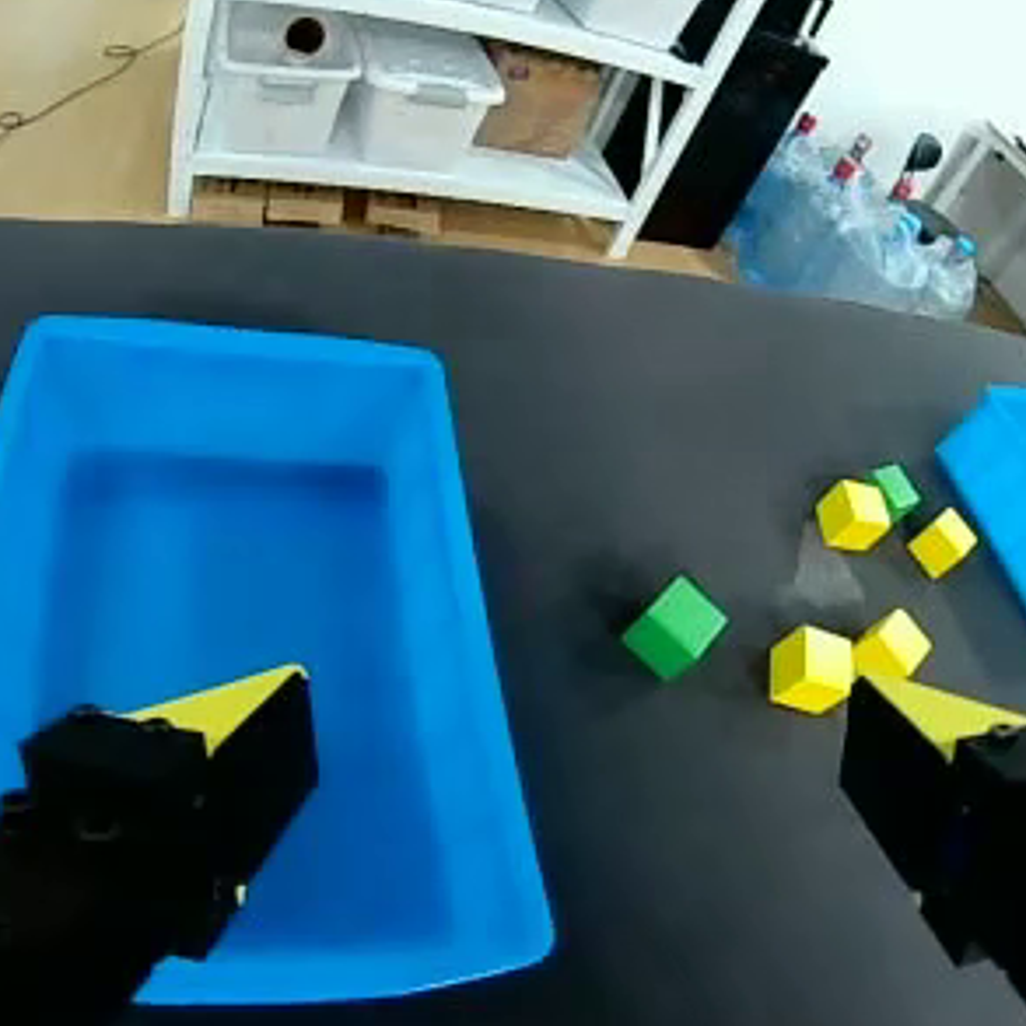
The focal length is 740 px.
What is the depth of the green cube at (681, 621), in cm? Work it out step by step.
True span ≈ 3.9 cm
Edge pixels: (643, 660), (705, 599)
Apparent span = √((705 - 643)² + (660 - 599)²) = 87 px
Depth = focal length × true span / apparent span = 740 × 3.9 / 87 = 33.2 cm
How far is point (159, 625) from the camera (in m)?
0.239
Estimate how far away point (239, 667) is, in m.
0.244
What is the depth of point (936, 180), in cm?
251.6
